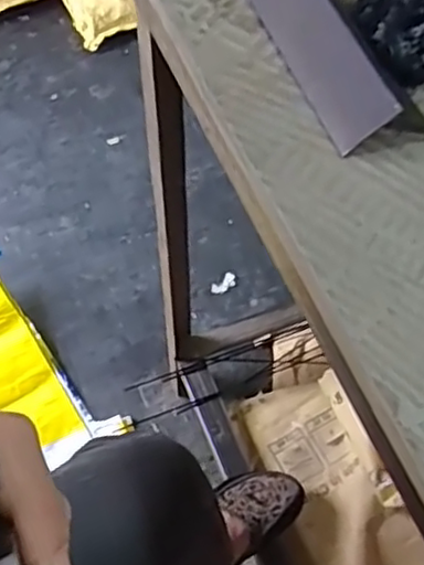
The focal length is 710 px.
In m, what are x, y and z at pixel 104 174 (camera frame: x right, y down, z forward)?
(-0.205, -0.205, 1.349)

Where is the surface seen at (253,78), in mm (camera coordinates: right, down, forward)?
(22, -107, 375)

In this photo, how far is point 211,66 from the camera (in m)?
0.378

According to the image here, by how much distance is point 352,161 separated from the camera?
1.138 feet

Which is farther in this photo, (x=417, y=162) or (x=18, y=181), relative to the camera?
(x=18, y=181)

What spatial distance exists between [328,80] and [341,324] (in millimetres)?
134

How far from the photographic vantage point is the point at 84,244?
4.237 feet

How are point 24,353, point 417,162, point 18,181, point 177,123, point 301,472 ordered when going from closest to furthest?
point 417,162
point 177,123
point 301,472
point 24,353
point 18,181

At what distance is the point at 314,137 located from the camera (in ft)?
1.167

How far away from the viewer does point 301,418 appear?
99.5cm

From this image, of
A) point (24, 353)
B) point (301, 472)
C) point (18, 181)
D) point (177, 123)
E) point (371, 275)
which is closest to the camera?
point (371, 275)

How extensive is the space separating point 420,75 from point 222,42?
0.349ft

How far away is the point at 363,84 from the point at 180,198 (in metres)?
0.407

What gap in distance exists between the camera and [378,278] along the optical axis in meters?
0.314

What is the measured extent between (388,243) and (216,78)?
5.01 inches

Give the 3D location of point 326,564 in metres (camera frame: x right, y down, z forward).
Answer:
(0.141, 0.350, 0.902)

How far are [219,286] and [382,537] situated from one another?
1.672ft

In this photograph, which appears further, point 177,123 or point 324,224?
point 177,123

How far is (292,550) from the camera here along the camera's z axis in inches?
34.77

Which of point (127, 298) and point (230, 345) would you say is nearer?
point (230, 345)

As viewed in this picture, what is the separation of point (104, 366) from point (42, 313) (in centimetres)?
15.5

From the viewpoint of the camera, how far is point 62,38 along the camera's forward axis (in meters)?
1.593

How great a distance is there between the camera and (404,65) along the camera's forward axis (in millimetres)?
363
